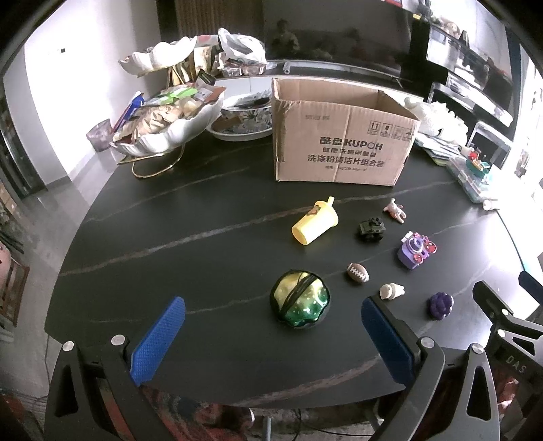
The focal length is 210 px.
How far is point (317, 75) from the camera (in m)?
1.08
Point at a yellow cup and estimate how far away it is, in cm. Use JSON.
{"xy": [314, 227], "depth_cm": 26.6}
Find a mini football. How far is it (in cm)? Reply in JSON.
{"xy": [357, 273], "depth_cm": 23.9}
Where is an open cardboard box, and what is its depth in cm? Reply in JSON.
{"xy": [342, 141], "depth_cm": 28.0}
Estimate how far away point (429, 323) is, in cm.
20.5
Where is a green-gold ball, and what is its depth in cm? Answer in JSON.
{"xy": [299, 303], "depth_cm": 18.3}
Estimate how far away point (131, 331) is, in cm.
21.1
